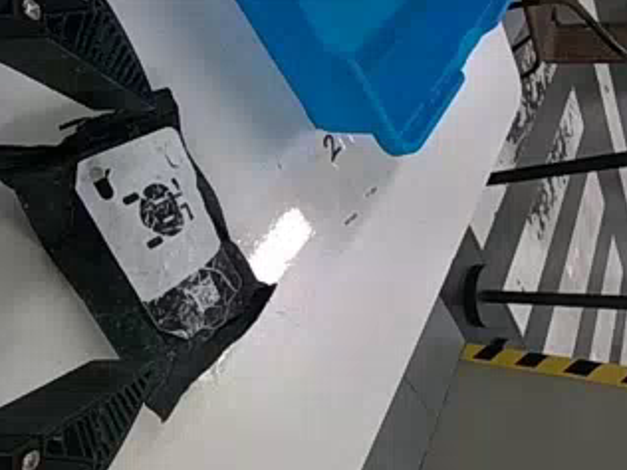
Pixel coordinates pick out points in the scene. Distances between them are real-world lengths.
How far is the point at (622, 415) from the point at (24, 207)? roughly 1876 millimeters
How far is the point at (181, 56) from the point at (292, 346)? roughly 191 millimeters
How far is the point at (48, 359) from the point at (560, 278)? roughly 3498 millimeters
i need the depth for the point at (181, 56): roughly 241 millimeters
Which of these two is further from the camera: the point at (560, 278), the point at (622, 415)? the point at (560, 278)
